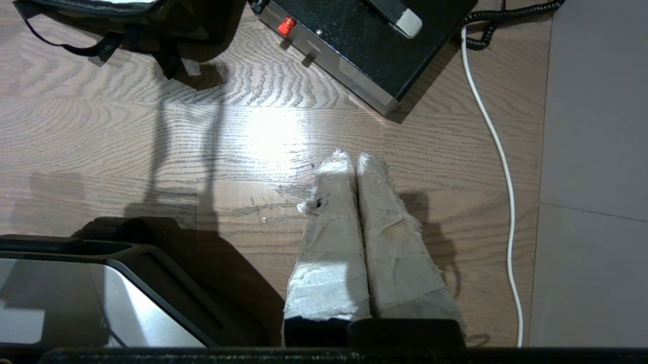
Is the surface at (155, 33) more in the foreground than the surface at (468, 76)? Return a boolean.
True
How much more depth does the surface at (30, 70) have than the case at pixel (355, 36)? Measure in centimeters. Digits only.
15.5
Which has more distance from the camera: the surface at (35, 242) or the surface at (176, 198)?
surface at (176, 198)
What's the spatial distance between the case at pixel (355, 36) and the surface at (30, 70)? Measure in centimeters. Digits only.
58.1
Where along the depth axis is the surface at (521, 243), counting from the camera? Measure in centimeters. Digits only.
58.3
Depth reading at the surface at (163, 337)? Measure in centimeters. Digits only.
36.1
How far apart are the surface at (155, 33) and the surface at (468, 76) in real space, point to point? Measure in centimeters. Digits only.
50.0
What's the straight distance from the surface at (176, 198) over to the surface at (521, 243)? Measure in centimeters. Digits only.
62.2
